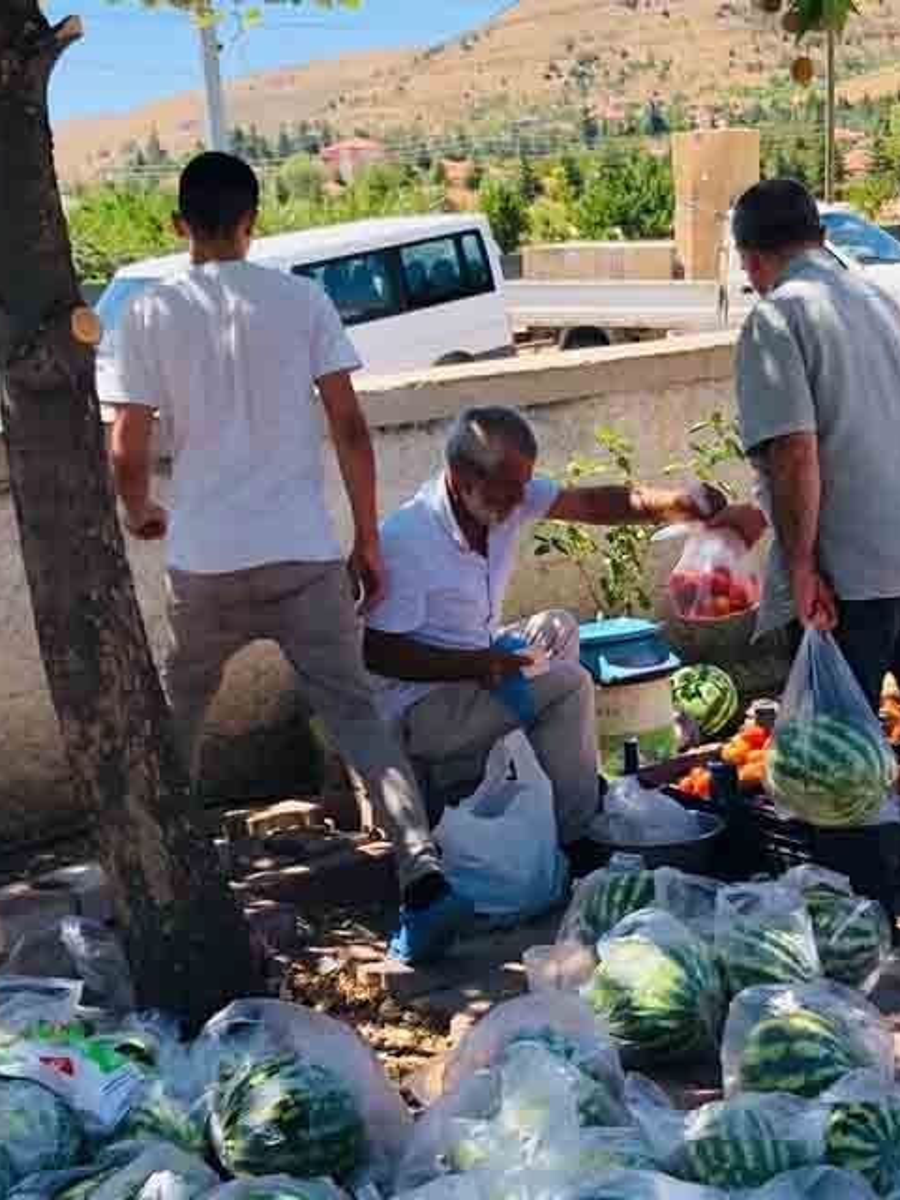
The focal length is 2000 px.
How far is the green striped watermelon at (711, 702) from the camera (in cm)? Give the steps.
Edge pixels: (706, 663), (706, 741)
True size ≈ 26.2 cm
Size in the image = 741 − 663 = 78 px
Depth = focal length × true size / size in the image = 2000 × 26.2 / 78 = 671.8 cm
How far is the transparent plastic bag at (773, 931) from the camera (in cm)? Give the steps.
Edge pixels: (710, 940), (816, 941)
True size ≈ 22.0 cm
Size in the image = √((816 − 710)² + (941 − 940)²) = 106 px
Depth = focal length × true size / size in the image = 2000 × 22.0 / 106 = 415.1 cm
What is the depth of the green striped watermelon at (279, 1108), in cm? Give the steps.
Edge pixels: (208, 1120), (365, 1120)
True size ≈ 26.6 cm
Size in the image = 365 − 208 = 157 px
Depth = focal length × true size / size in the image = 2000 × 26.6 / 157 = 338.9 cm
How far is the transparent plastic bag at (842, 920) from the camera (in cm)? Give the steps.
Edge pixels: (812, 864), (872, 991)
True size ≈ 30.6 cm
Size in the image = √((872 − 812)² + (991 − 864)²) = 140 px
Depth = focal length × true size / size in the image = 2000 × 30.6 / 140 = 437.1 cm
